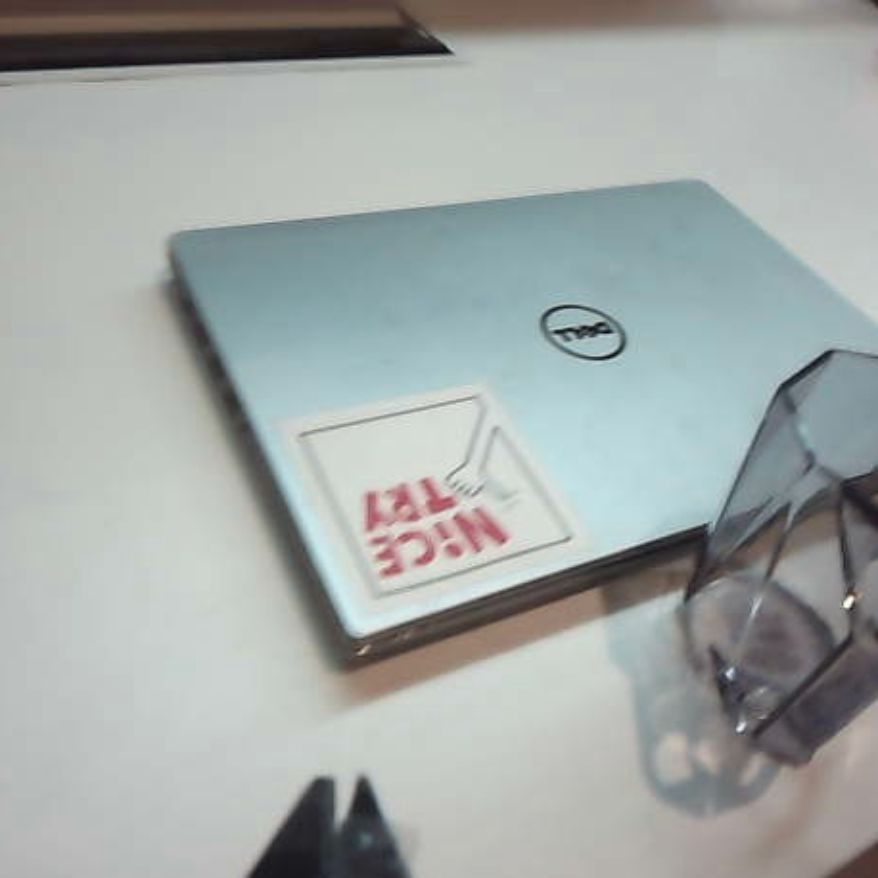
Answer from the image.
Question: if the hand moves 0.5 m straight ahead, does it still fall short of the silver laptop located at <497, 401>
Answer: No

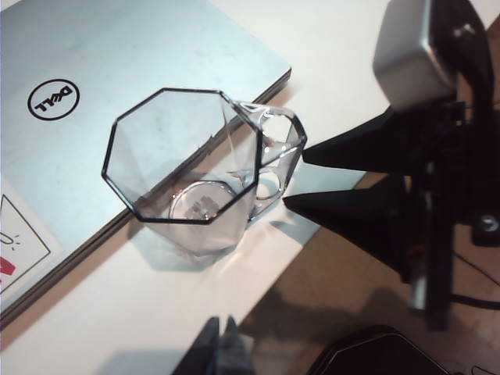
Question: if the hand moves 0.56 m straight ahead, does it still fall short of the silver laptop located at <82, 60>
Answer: No

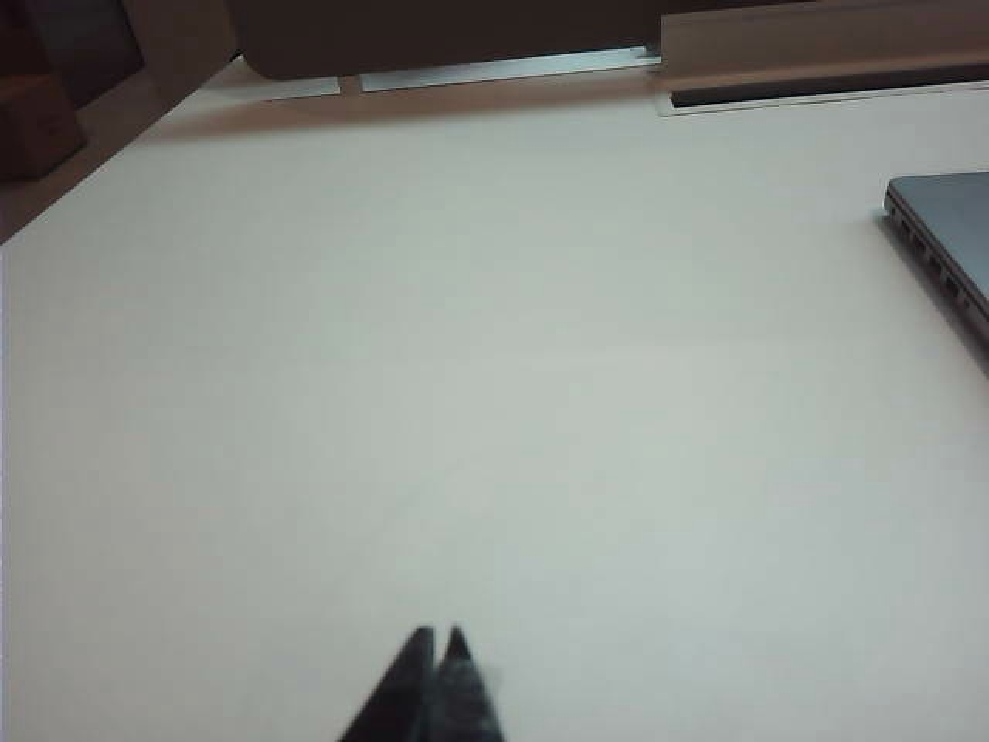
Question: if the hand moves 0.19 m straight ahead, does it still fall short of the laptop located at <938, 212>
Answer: Yes

